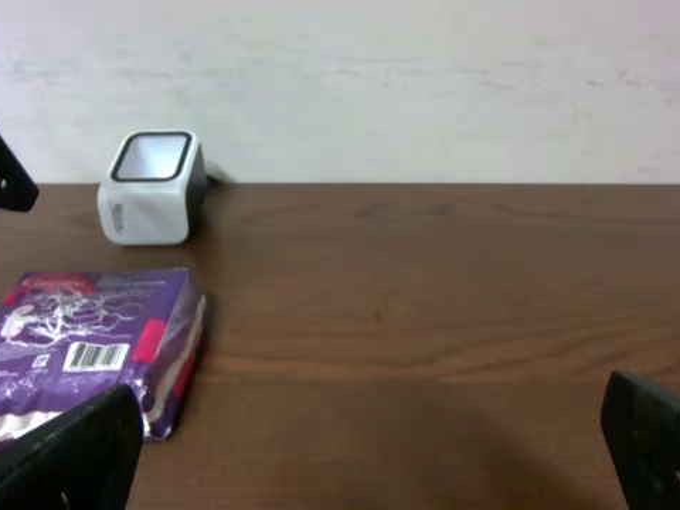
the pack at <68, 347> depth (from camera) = 10.6 in
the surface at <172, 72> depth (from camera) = 21.2 in
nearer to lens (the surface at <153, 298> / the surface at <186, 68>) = the surface at <153, 298>
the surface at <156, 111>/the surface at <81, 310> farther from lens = the surface at <156, 111>
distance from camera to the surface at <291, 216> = 20.8 in
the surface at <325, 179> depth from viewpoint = 23.5 in
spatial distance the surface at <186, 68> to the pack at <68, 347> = 14.9 in
